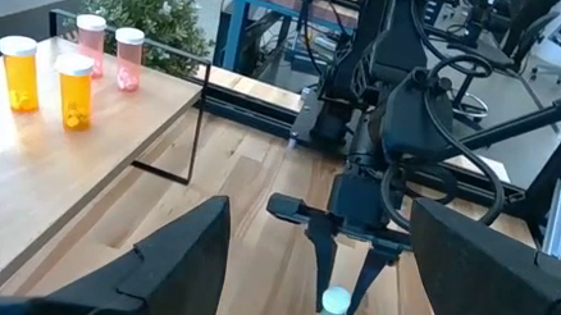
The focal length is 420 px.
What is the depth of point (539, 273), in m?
0.067
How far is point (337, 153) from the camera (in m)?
0.696
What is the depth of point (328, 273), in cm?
40.1
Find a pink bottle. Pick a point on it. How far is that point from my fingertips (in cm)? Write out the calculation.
Where the fingertips would meet: pixel (329, 218), depth ≈ 11.0 cm
Pink bottle: pixel (130, 37), depth ≈ 40.6 cm
Ahead = object depth - fingertip depth = 40.6 - 11.0 = 29.6 cm
Right of the fingertips ≈ -16.8 cm
Down from the fingertips ≈ -12.5 cm
Distance = √(ahead² + right² + down²) = √(29.6² + (-16.8)² + (-12.5)²) = 36.3 cm
